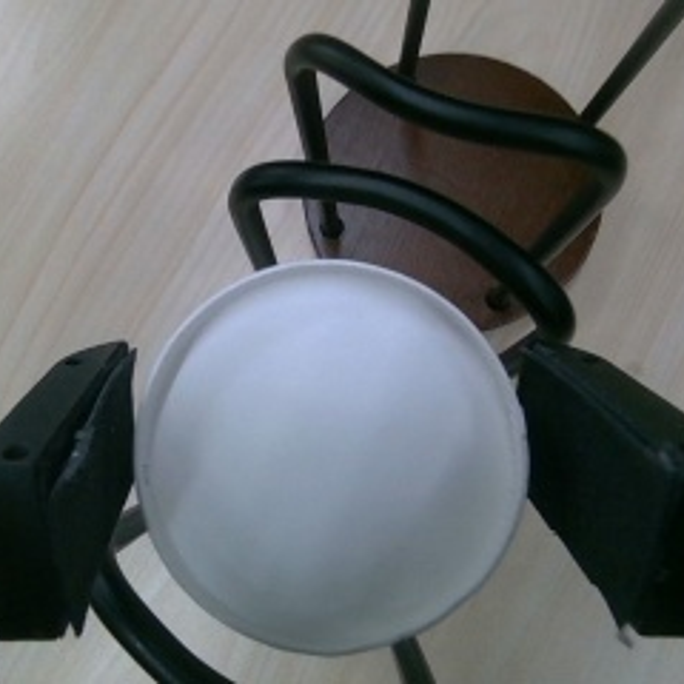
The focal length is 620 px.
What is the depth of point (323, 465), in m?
0.082
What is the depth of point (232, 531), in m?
0.082
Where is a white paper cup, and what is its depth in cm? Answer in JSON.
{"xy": [334, 457], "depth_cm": 8.2}
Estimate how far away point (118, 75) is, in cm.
26.1
